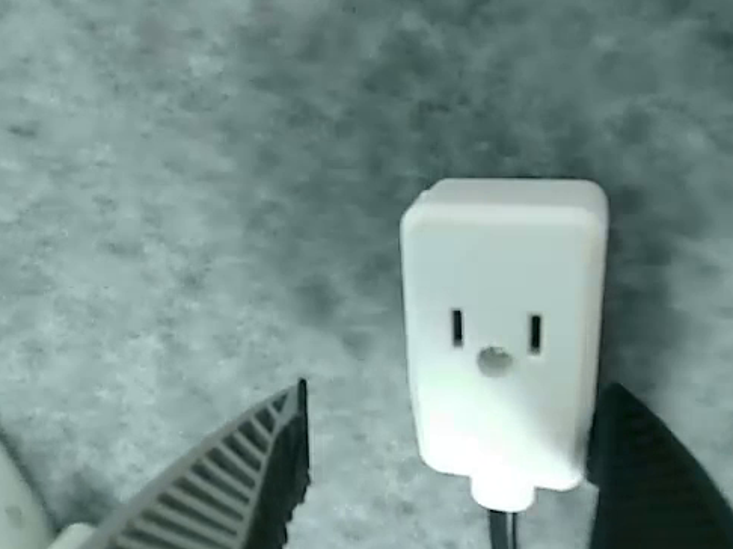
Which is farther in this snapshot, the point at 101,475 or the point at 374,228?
the point at 101,475

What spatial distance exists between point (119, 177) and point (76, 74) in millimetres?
21

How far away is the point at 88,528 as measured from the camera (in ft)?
0.574

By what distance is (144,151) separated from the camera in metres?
0.137

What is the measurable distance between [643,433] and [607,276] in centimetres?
2.9

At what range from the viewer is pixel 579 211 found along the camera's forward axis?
0.099 meters

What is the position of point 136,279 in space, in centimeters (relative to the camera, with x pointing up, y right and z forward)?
(-0.1, -5.0, 14.9)

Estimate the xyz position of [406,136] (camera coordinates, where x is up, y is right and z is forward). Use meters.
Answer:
(0.024, 0.007, 0.121)

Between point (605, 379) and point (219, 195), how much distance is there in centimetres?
8.2

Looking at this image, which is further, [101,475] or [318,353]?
[101,475]

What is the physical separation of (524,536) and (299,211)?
0.267ft

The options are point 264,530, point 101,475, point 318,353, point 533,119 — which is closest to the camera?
point 264,530

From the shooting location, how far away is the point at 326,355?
0.462 ft

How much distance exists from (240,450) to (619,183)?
0.074 metres

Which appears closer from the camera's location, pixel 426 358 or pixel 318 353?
pixel 426 358

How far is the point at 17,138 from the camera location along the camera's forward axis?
0.145 meters

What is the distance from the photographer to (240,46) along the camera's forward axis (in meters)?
0.125

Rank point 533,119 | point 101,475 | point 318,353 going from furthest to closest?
point 101,475, point 318,353, point 533,119

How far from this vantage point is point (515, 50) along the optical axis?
0.111m

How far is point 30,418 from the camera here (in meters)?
0.173

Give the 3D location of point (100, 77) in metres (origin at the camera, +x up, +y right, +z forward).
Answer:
(0.038, -0.052, 0.135)

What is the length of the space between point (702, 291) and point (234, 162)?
88 mm

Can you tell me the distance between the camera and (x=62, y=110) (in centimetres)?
14.0
